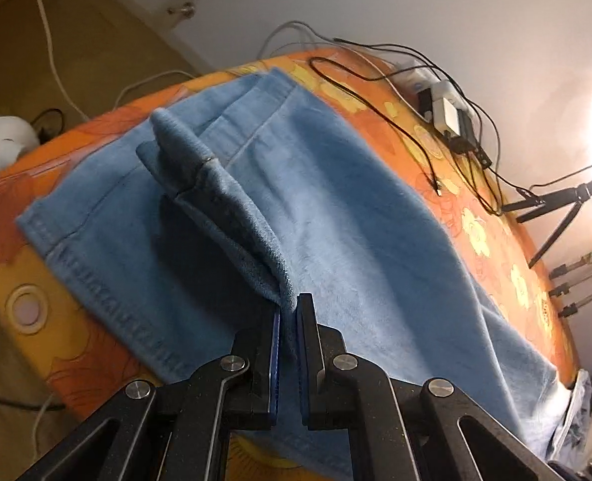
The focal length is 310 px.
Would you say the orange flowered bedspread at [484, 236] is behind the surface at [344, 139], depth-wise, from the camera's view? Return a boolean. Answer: true
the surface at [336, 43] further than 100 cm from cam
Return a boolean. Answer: false
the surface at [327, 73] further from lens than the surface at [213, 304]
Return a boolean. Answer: true
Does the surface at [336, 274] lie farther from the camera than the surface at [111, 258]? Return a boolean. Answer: true
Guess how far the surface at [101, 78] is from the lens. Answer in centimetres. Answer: 54.1 cm
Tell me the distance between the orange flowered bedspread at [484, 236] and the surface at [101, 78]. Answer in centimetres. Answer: 82.0 cm
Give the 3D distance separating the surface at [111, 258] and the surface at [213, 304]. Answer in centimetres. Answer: 5.3 cm
